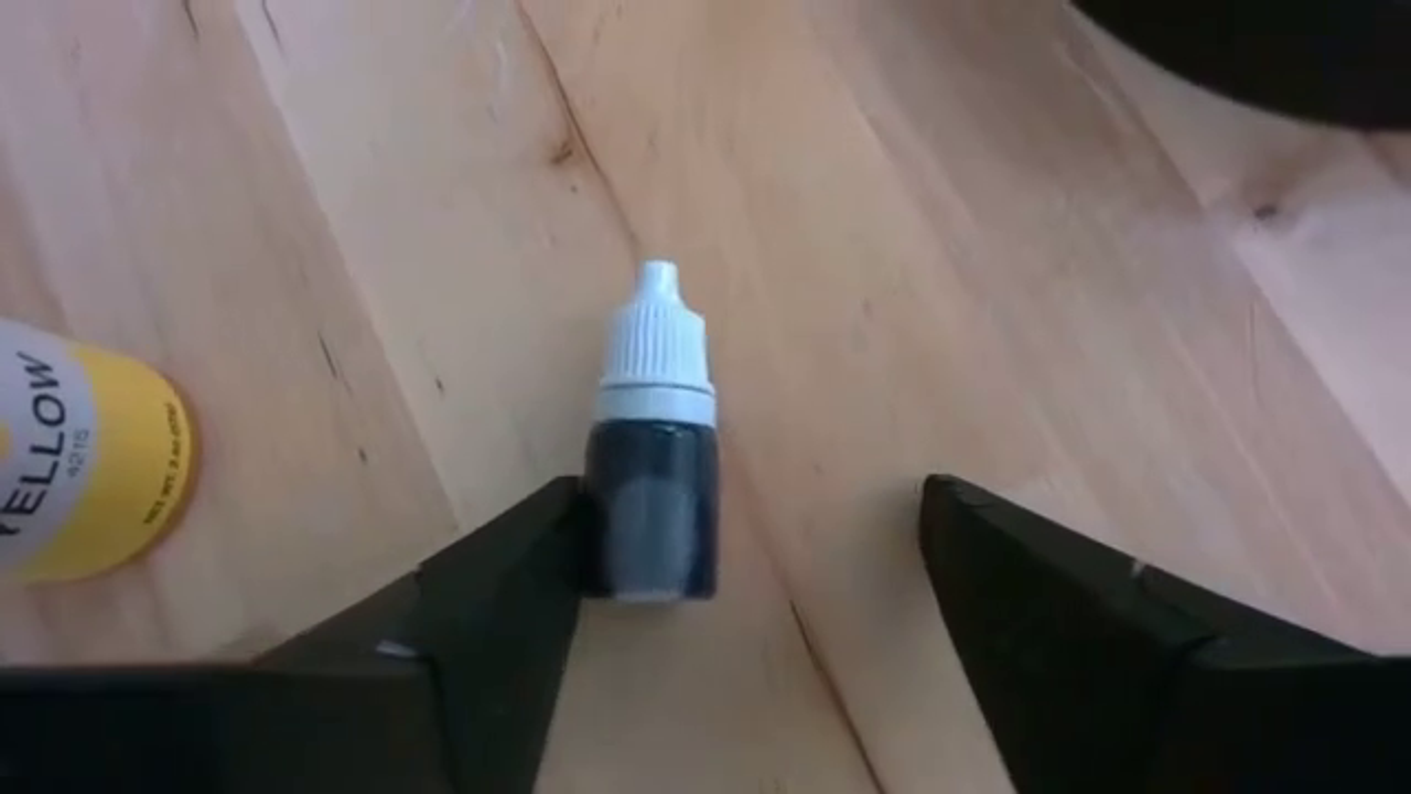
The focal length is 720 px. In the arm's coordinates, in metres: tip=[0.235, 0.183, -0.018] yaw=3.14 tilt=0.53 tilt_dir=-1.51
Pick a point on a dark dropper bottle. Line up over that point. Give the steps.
Dark dropper bottle: pixel (651, 462)
Where the gripper would land: (771, 512)
Gap right in the picture ≈ -0.016 m
Gap up in the picture ≈ 0.006 m
Picture right, in the arm's axes = (cos(yaw), sin(yaw)) = (cos(3.14), sin(3.14)) = (-1.000, 0.002)
Picture up, in the arm's axes = (-sin(yaw), cos(yaw)) = (-0.002, -1.000)
Move = gap right × picture right + gap up × picture up = -0.016 × (-1.000, 0.002) + 0.006 × (-0.002, -1.000) = (0.016, -0.006) m
Goal = tip + move = (0.235, 0.183) + (0.016, -0.006) = (0.251, 0.177) m
Distance to move = √(0.016² + (-0.006)²) = 0.017 m
Already lined up (within 0.02 m)? 0.017 < 0.02, so yes
